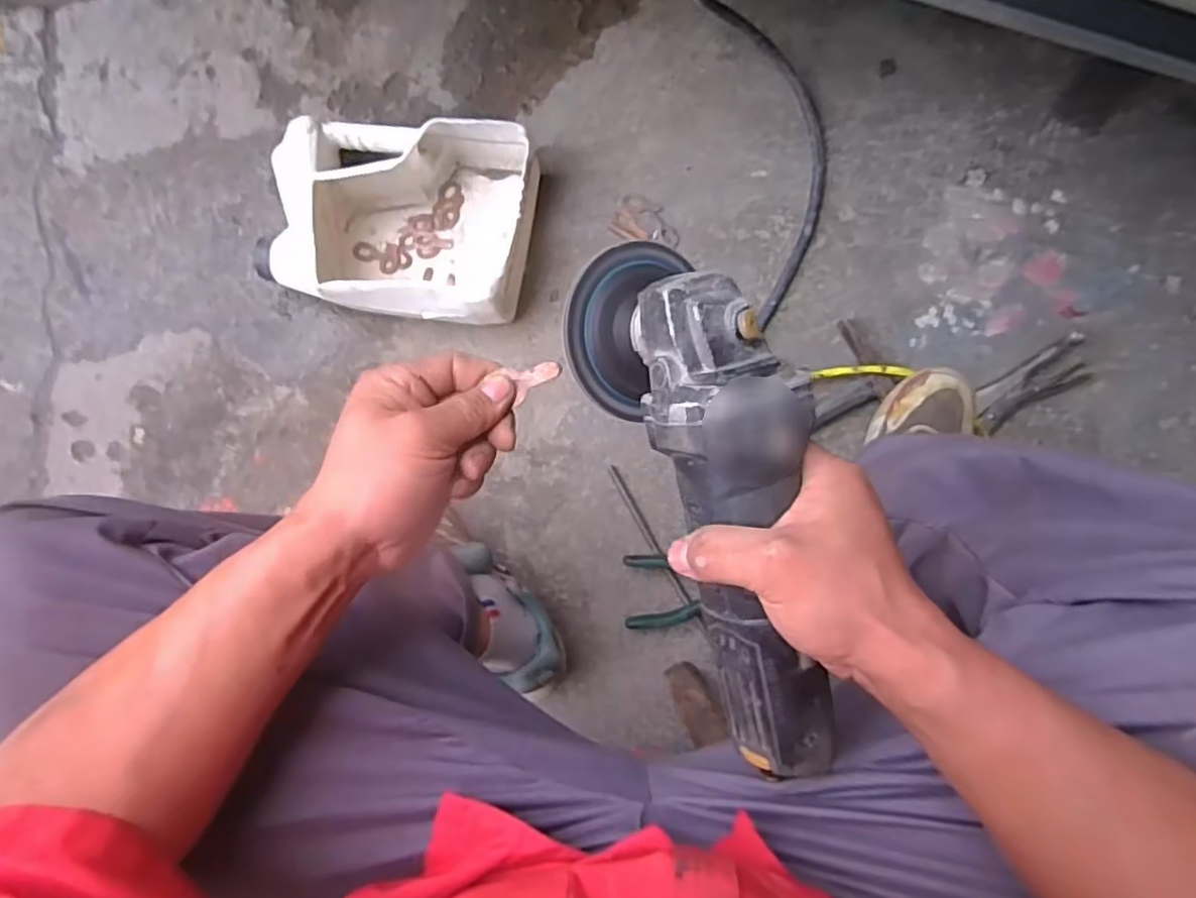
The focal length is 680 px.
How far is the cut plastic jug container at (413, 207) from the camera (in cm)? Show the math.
Endpoints: (255, 248), (529, 248)
True size ≈ 30.9 cm
Apparent size = 529 - 255 = 274 px
Distance from the camera = focal length × true size / apparent size = 680 × 30.9 / 274 = 76.7 cm
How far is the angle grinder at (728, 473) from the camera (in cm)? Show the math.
Endpoints: (604, 251), (829, 767)
True size ≈ 27.8 cm
Apparent size = √((829 - 604)² + (767 - 251)²) = 563 px
Distance from the camera = focal length × true size / apparent size = 680 × 27.8 / 563 = 33.6 cm
